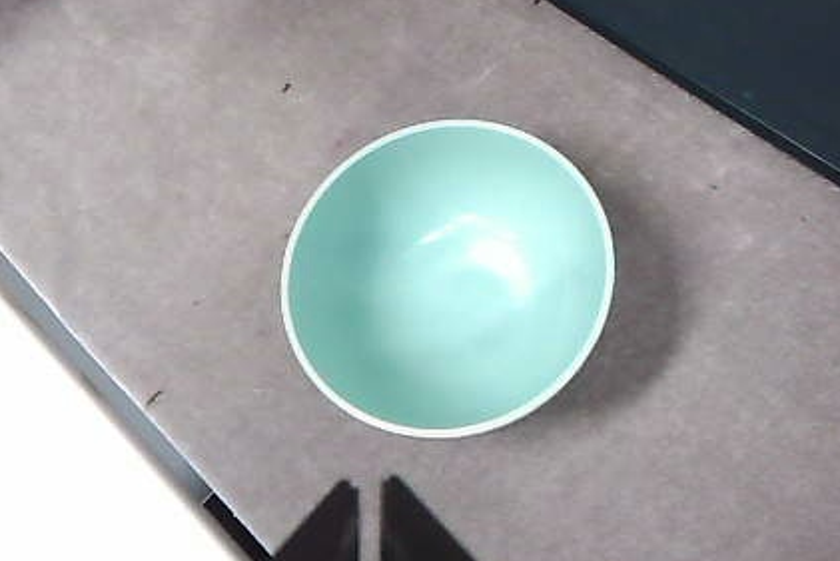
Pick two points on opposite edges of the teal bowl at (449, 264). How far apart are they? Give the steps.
Real span ≈ 12.0 cm
Edges: (447, 120), (447, 436)
Span in pixels = 436 − 120 = 316 px
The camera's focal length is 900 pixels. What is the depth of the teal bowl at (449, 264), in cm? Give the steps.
Distance = focal length × real span / span in pixels = 900 × 12.0 / 316 = 34.2 cm
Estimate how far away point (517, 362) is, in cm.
35.3
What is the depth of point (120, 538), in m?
0.38
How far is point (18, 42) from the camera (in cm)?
48.6
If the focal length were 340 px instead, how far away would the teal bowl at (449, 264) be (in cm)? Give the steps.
Distance = focal length × real span / span in pixels = 340 × 12.0 / 316 = 12.9 cm
